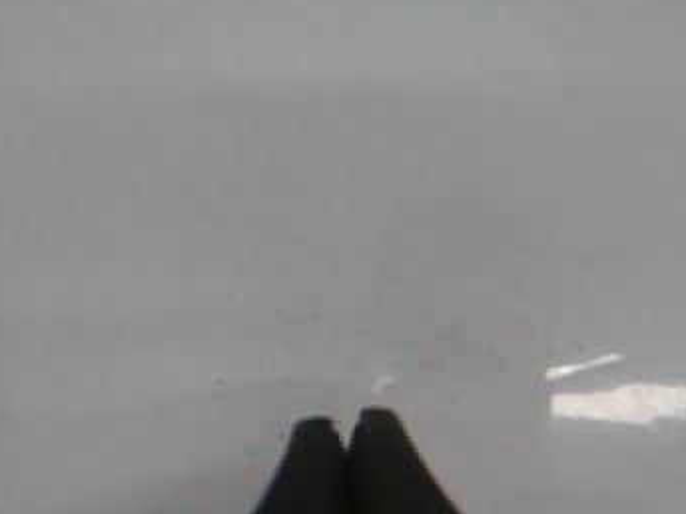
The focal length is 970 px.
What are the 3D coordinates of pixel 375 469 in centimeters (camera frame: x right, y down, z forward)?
(0.3, 2.1, 9.8)

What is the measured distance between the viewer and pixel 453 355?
0.520 ft

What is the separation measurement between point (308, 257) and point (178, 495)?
0.044m

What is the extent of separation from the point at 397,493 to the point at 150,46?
99mm

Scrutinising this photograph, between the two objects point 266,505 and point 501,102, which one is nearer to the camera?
point 266,505

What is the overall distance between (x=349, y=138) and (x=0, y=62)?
0.200ft

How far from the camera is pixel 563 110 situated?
15.9cm

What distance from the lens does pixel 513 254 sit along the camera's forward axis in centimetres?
15.8

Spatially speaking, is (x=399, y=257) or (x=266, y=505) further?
(x=399, y=257)

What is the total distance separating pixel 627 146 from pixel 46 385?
103 mm

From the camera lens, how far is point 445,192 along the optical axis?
16.0cm

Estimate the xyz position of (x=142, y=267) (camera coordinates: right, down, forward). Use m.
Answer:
(-0.034, 0.002, 0.163)

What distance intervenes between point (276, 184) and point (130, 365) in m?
0.039

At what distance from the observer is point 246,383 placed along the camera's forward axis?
0.161m

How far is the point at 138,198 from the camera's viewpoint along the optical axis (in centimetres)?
16.4

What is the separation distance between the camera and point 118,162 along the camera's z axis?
16.4cm

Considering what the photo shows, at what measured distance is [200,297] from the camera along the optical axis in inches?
6.40

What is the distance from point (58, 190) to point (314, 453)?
83 millimetres

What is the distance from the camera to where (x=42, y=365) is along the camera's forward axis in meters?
0.164

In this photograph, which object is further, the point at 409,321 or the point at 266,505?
the point at 409,321

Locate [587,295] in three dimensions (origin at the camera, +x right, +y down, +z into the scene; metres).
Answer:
(0.039, 0.006, 0.157)
